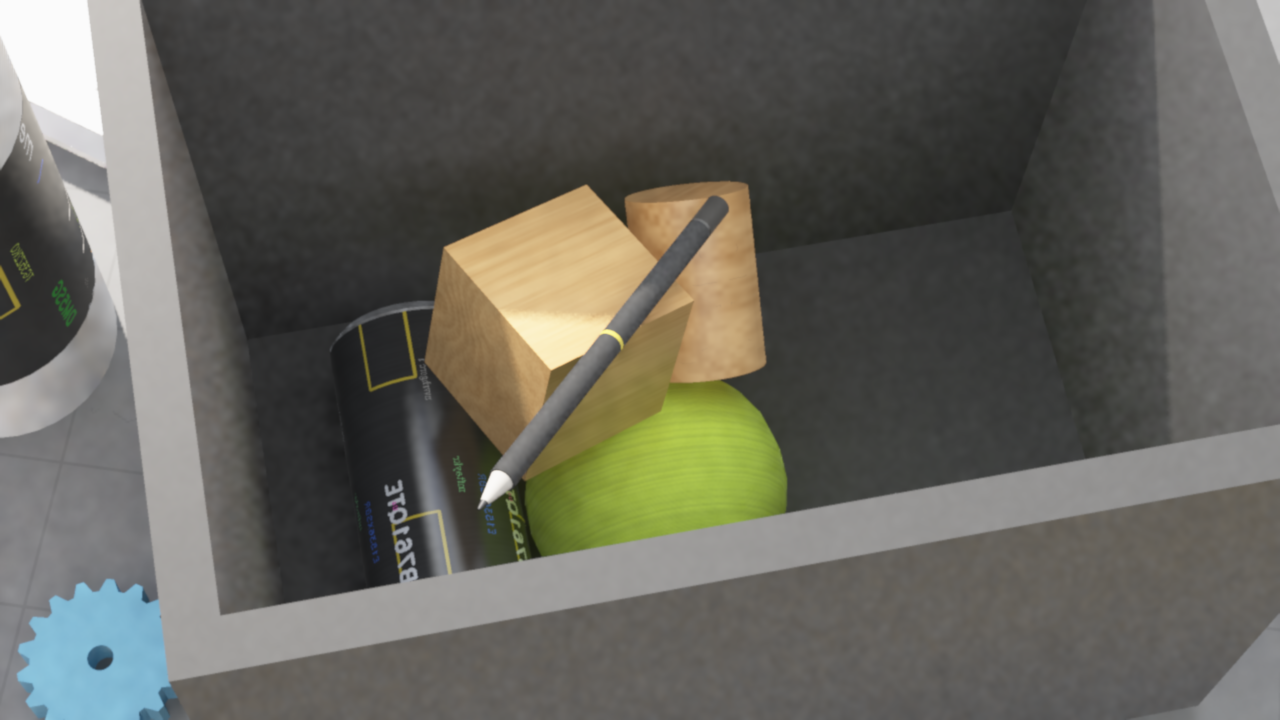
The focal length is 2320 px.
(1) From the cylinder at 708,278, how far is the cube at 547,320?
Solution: The segment joining the cylinder at 708,278 and the cube at 547,320 has a length of 0.063 meters.
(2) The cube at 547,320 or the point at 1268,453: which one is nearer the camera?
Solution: For the cube at 547,320 versus the point at 1268,453, closer to the camera is the point at 1268,453.
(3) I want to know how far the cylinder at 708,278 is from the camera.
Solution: From the viewpoint of this photo, the cylinder at 708,278 is 0.691 meters away.
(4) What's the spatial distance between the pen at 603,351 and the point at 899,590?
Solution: The distance of the pen at 603,351 from the point at 899,590 is about 0.112 meters.
